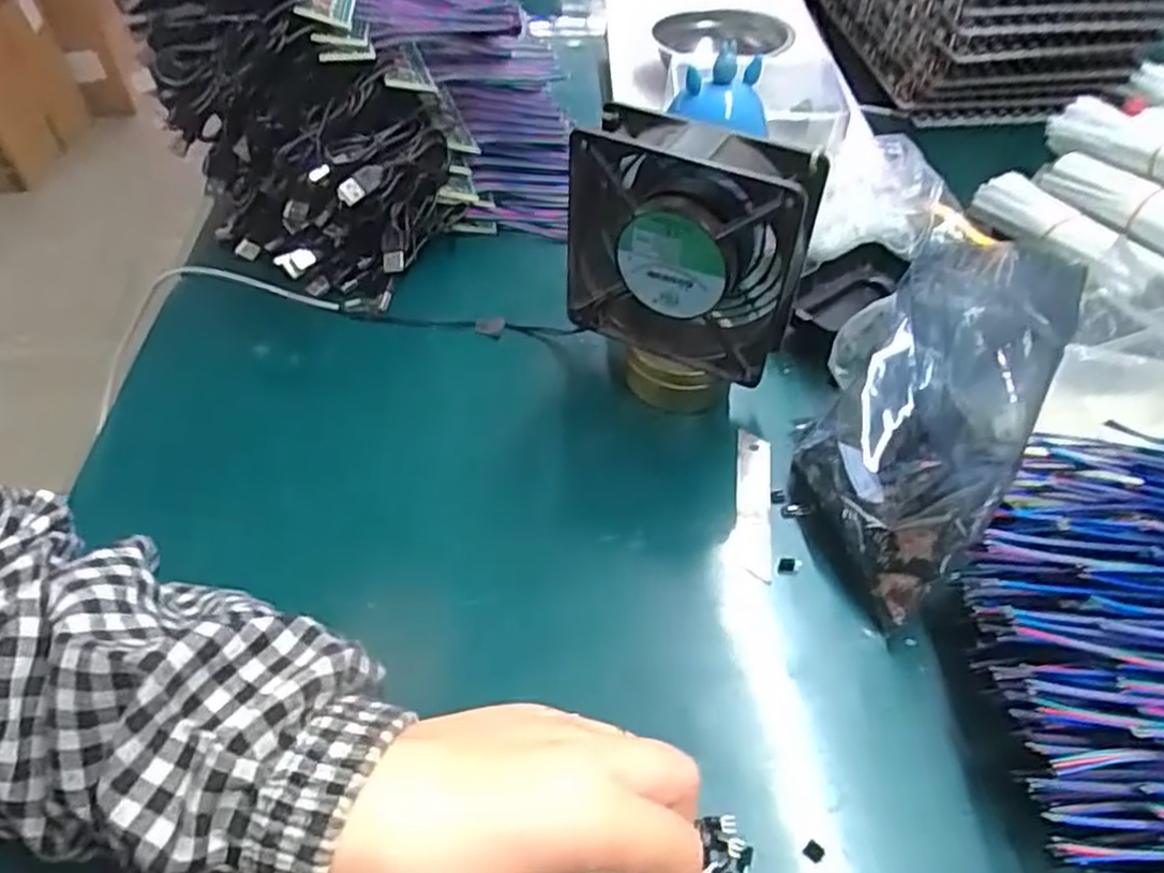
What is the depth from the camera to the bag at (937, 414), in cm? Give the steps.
Opposite edges: (1080, 263), (861, 606)
Physical size parallel to the image plane ≈ 19.5 cm
Size in the image = √((1080 - 861)² + (606 - 263)²) = 407 px
Focal length ≈ 780 px
Depth = focal length × physical size / size in the image = 780 × 19.5 / 407 = 37.4 cm
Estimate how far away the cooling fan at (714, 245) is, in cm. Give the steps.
Opposite edges: (568, 207), (803, 269)
Physical size parallel to the image plane ≈ 12.9 cm
Size in the image = √((803 - 568)² + (269 - 207)²) = 243 px
Depth = focal length × physical size / size in the image = 780 × 12.9 / 243 = 41.4 cm
